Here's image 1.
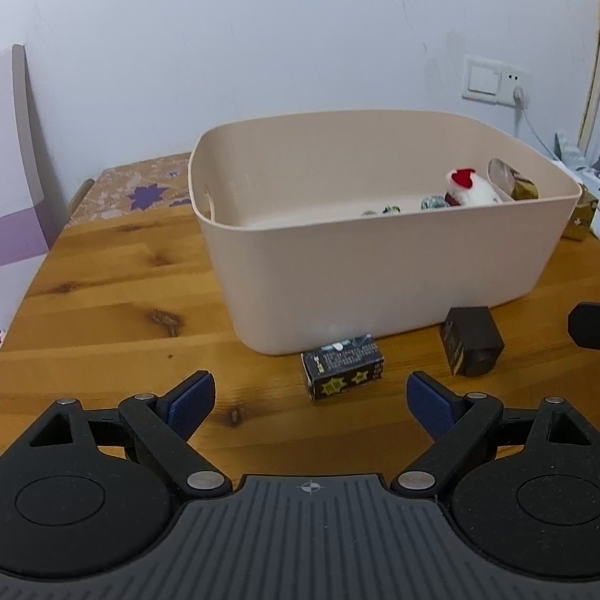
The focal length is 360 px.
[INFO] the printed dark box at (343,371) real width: 0.032 metres
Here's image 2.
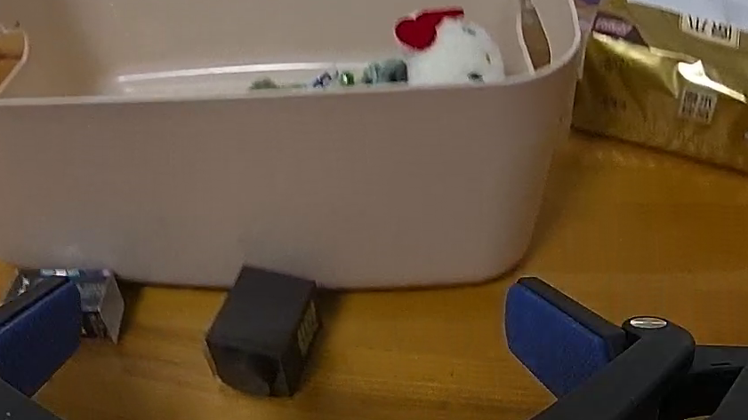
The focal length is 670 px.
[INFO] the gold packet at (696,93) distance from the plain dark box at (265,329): 0.244 metres
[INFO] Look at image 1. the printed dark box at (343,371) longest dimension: 0.052 metres
